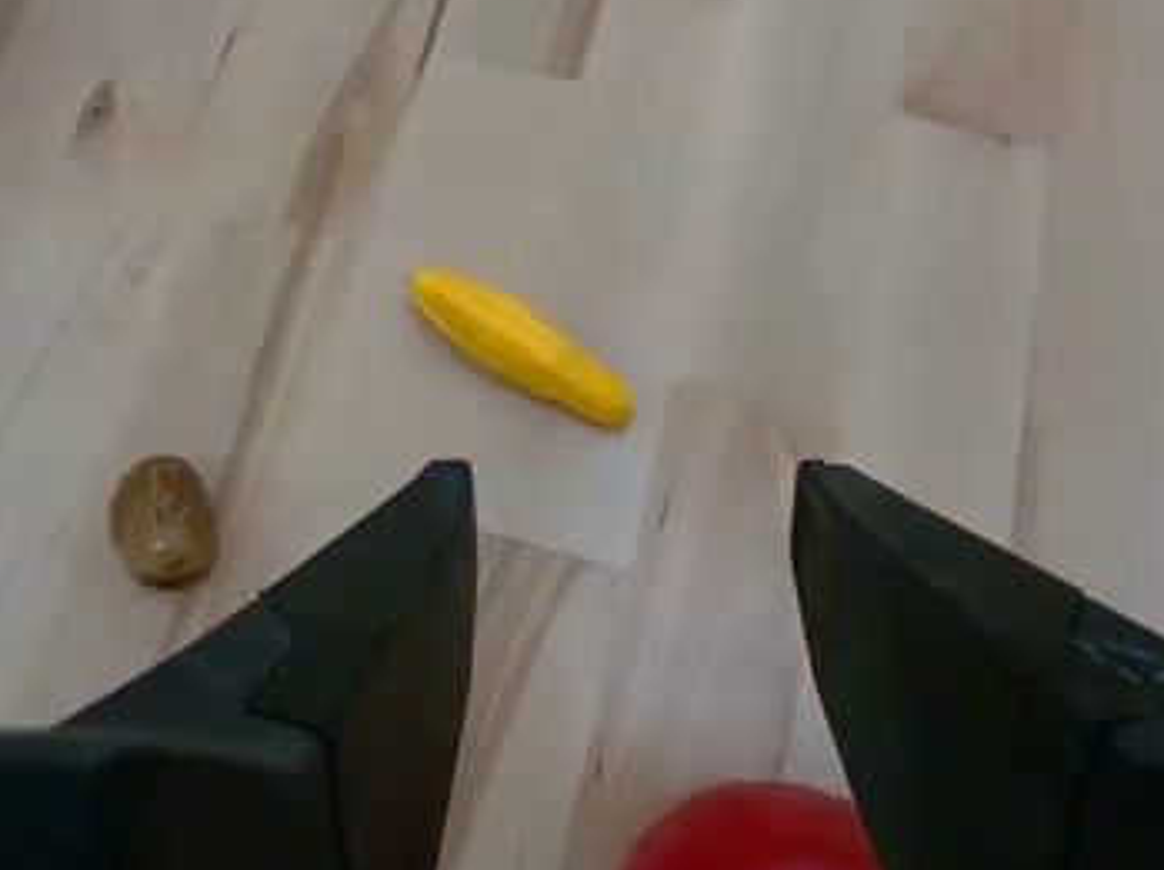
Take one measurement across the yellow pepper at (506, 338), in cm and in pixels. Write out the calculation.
Physical size ≈ 6.4 cm
Opposite edges: (415, 270), (626, 428)
Apparent size = √((626 - 415)² + (428 - 270)²) = 264 px
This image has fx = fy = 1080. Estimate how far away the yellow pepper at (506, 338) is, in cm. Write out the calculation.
Depth = focal length × physical size / apparent size = 1080 × 6.4 / 264 = 26.2 cm
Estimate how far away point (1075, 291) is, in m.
0.281
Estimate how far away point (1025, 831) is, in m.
0.064
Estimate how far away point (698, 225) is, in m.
0.288
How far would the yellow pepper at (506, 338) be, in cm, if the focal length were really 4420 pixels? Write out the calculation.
Depth = focal length × physical size / apparent size = 4420 × 6.4 / 264 = 107.2 cm
